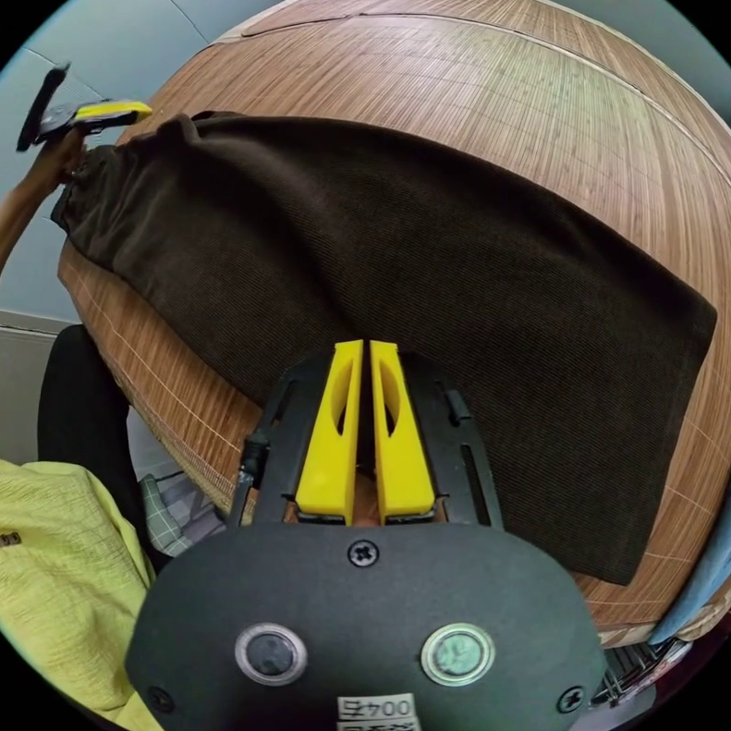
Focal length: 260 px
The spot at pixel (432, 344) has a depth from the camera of 0.190 metres.
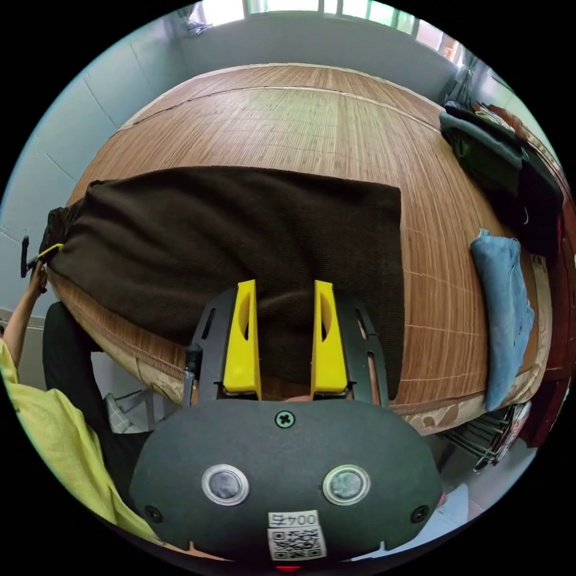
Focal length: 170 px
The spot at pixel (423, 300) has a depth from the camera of 0.199 metres.
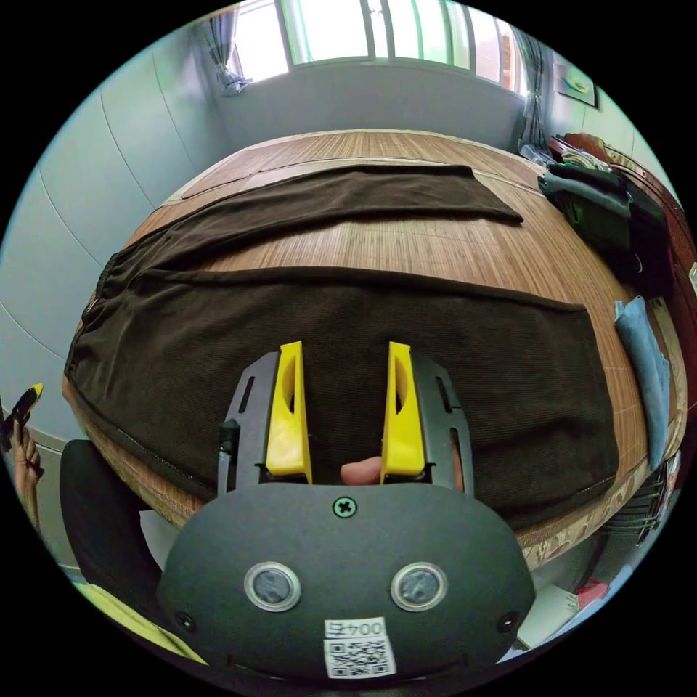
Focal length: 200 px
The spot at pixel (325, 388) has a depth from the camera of 0.184 metres.
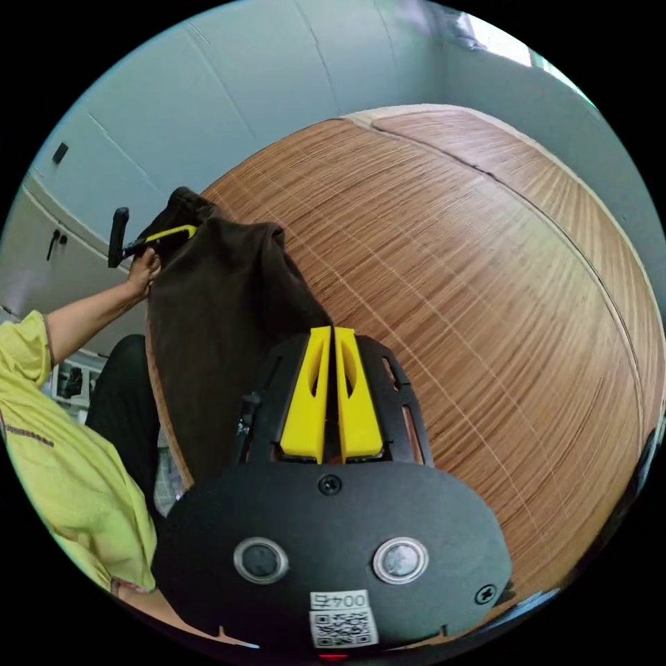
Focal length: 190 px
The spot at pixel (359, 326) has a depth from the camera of 0.227 metres.
